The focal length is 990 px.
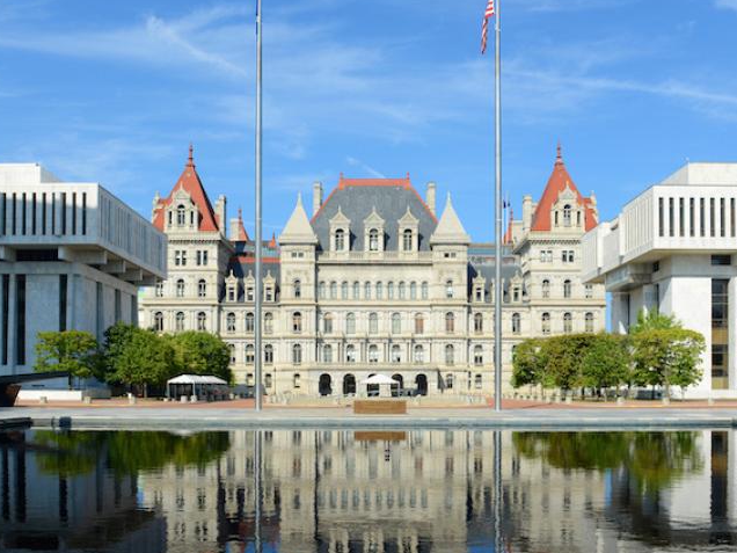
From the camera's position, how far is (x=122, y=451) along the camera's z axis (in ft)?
104

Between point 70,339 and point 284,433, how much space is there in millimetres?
43035

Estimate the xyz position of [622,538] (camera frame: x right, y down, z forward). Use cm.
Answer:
(416, 428, 1608)

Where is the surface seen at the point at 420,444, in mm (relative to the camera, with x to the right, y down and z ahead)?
(1809, 5896, 34594)

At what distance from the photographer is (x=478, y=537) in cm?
1615

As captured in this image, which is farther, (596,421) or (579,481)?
(596,421)

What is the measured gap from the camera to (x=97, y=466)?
26.8 metres

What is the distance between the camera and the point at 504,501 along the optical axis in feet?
65.7

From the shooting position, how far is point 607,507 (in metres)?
19.4

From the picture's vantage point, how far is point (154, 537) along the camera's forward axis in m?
16.1

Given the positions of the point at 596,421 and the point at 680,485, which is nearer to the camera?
the point at 680,485

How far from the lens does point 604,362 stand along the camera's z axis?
75837mm

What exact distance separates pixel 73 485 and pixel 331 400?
52718mm

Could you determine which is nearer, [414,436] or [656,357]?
[414,436]

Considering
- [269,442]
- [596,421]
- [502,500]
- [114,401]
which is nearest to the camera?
[502,500]

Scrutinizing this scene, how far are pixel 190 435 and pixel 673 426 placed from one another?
2168cm

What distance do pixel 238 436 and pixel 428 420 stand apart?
973 centimetres

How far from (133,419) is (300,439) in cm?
1218

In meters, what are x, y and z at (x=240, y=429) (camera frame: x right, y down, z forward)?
(-5.56, 6.65, 42.94)

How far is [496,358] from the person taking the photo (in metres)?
52.3

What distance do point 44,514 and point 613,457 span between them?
57.7 feet

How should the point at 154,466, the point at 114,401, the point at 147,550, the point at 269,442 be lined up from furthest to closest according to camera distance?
the point at 114,401
the point at 269,442
the point at 154,466
the point at 147,550

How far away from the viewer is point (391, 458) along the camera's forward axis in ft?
96.1
